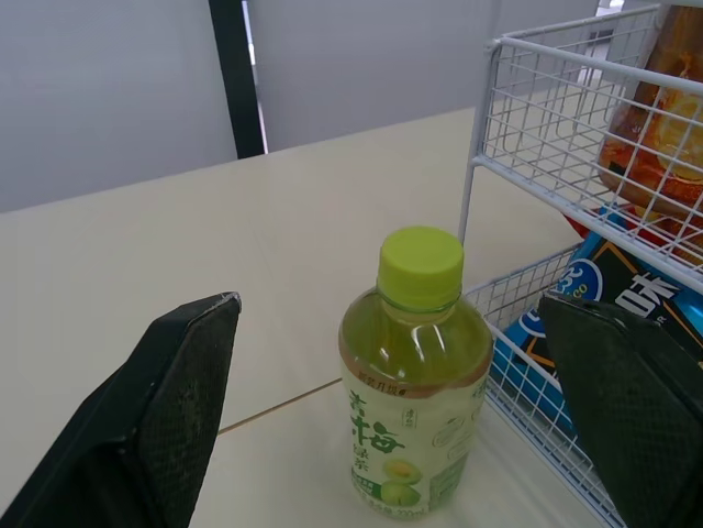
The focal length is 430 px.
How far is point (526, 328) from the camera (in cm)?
25.0
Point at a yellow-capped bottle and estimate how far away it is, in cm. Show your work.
Pixel: (415, 345)
Endpoints: (342, 379), (489, 365)
Apparent size = √((489 - 342)² + (379 - 365)²) = 148 px
Actual size ≈ 5.8 cm
Distance from the camera = focal length · actual size / apparent size = 430 · 5.8 / 148 = 16.9 cm
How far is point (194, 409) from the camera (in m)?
0.072
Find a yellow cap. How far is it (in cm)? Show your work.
Pixel: (421, 268)
Endpoints: (379, 268), (461, 268)
Apparent size = 461 - 379 = 82 px
Actual size ≈ 2.8 cm
Distance from the camera = focal length · actual size / apparent size = 430 · 2.8 / 82 = 14.7 cm
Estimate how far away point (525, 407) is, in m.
0.258
